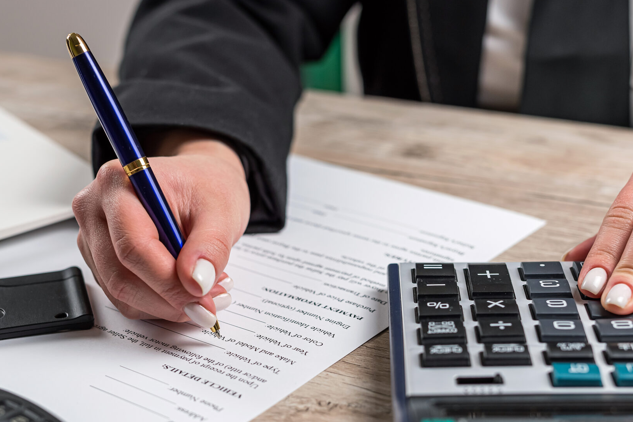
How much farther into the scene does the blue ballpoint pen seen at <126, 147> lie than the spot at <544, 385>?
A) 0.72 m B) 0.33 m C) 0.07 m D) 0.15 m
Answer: C) 0.07 m
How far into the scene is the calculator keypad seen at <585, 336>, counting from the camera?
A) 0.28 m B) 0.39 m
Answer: B) 0.39 m
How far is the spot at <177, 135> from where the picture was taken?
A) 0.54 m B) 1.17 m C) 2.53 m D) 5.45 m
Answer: A) 0.54 m
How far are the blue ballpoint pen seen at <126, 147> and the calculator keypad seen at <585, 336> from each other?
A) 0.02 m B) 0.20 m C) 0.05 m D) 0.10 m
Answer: B) 0.20 m
